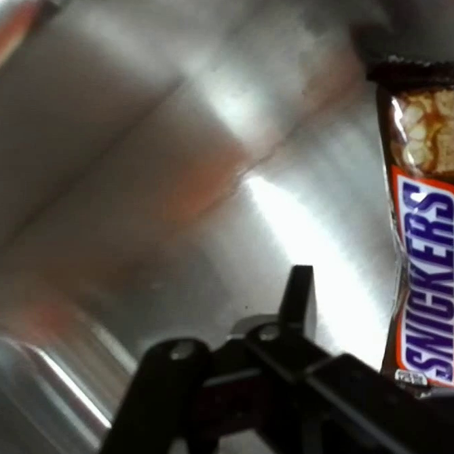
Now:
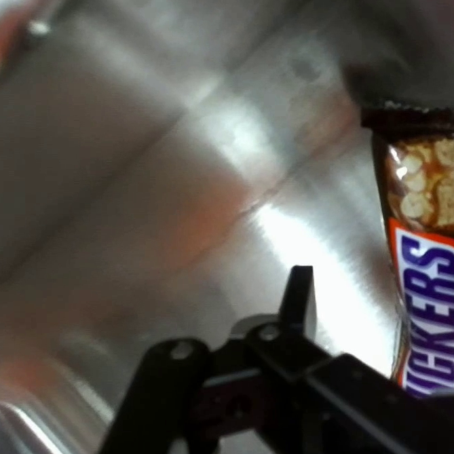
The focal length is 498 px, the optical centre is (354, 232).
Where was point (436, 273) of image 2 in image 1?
[435, 217]
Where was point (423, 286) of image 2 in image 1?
[422, 229]
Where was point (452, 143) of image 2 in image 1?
[452, 94]
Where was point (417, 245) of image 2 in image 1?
[417, 190]
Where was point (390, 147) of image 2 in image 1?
[393, 98]
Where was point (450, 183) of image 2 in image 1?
[449, 132]
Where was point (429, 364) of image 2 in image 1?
[427, 303]
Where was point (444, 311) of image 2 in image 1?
[442, 253]
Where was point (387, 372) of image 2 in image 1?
[388, 316]
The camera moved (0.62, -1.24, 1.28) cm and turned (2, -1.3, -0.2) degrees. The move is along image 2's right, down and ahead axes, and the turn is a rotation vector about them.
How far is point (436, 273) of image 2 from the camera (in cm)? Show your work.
In image 1: (435, 217)
Lens distortion: small
With the camera's turn undone = (435, 217) rotated by (-2, 1.3, 0.2) degrees = (447, 235)
Parallax in y = 235 - 273 = -38 px
Pixels from centre = 235 - 232 = 3 px
Depth = (focal length * move down - pixels from centre * move ahead) / parallax = (498 * (-1.24) - 3 * 1.28) / (-38) = (-617.52 - 3.84) / (-38) = -621.36 / (-38) = 16.4 cm
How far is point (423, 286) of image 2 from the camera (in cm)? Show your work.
In image 1: (422, 229)
Lens distortion: small
With the camera's turn undone = (422, 229) rotated by (-2, 1.3, 0.2) degrees = (434, 247)
Parallax in y = 247 - 286 = -39 px
Pixels from centre = 247 - 232 = 15 px
Depth = (focal length * move down - pixels from centre * move ahead) / parallax = (498 * (-1.24) - 15 * 1.28) / (-39) = (-617.52 - 19.2) / (-39) = -636.72 / (-39) = 16.3 cm
